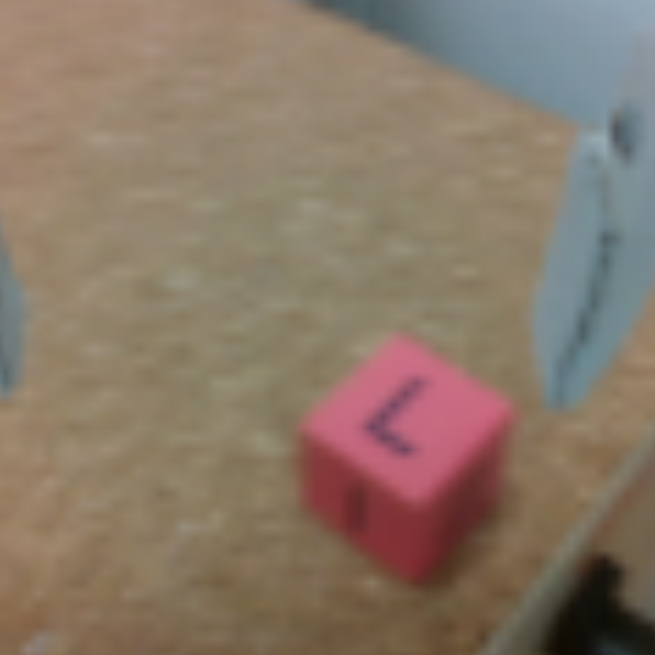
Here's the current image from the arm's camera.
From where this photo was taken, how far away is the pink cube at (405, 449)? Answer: 9.5 in
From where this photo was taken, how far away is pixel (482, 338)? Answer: 12.0 in
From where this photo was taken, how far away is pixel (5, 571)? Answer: 10.6 in
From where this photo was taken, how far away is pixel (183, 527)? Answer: 10.8 in
